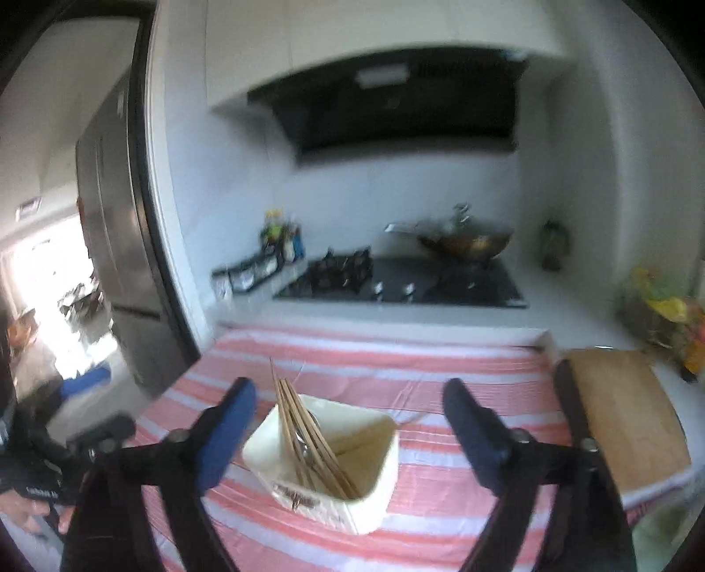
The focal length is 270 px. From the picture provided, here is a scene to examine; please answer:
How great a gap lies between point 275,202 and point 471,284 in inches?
38.04

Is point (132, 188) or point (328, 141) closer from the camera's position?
point (132, 188)

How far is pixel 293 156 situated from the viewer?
1100 mm

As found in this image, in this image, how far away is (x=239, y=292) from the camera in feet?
3.027

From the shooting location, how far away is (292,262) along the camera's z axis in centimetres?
119.3

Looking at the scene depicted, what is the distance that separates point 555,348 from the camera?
437 mm

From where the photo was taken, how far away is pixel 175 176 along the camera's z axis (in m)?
0.672

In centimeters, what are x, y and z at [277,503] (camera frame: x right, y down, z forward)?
(-10.2, 29.0, 30.5)

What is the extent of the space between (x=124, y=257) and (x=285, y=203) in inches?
31.62

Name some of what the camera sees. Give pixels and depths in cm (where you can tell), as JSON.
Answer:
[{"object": "wok", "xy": [467, 242], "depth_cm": 66.7}, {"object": "wooden cutting board", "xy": [626, 414]}, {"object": "cream square utensil holder", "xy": [326, 467], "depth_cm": 29.8}, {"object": "fridge", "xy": [119, 229]}, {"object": "black hob", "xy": [406, 282]}]

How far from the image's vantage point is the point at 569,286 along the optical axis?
0.674 meters

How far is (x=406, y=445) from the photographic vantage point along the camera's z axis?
1.241 feet

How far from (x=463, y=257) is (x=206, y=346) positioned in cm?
89.9

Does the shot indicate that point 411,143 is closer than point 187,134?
No

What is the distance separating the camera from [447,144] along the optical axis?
0.802 metres

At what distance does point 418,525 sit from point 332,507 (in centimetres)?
14.0

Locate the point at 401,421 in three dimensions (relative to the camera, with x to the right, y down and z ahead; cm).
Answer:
(9.0, 20.1, 42.5)

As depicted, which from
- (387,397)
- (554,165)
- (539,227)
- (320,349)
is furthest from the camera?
(539,227)
